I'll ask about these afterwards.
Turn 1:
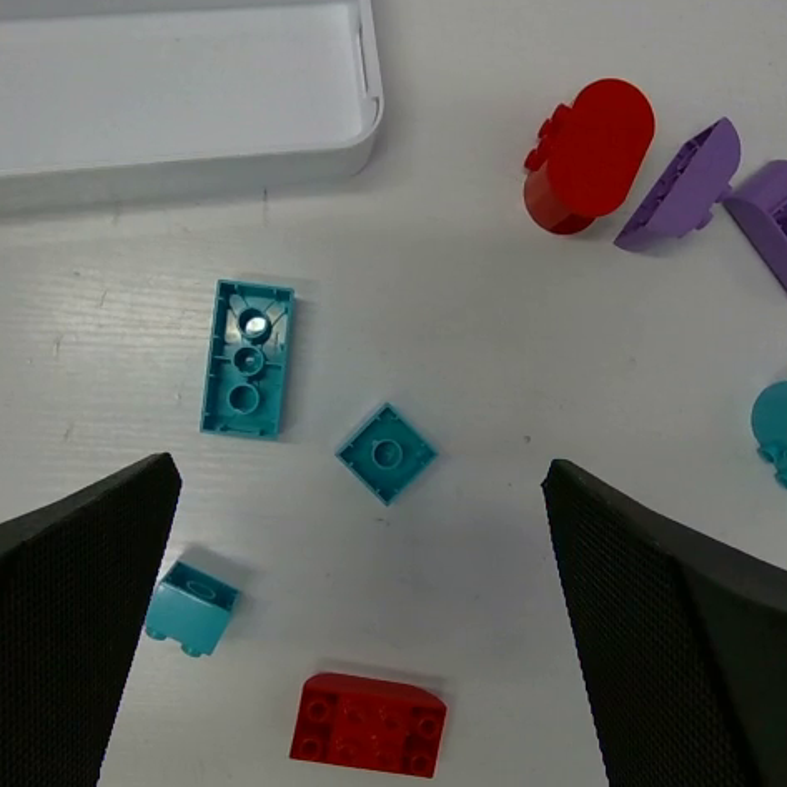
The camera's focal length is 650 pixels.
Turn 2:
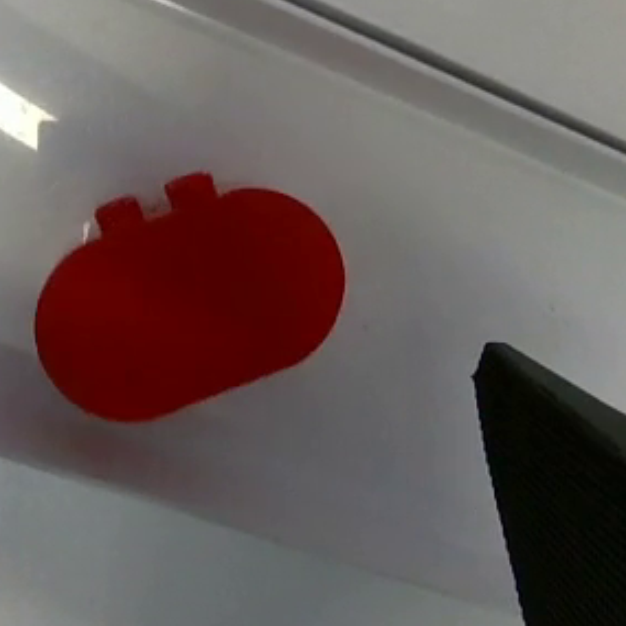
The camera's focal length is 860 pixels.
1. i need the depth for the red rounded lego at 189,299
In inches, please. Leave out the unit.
6.7
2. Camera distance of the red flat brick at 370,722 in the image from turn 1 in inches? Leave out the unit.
10.8
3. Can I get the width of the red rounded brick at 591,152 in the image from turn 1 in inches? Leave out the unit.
1.6
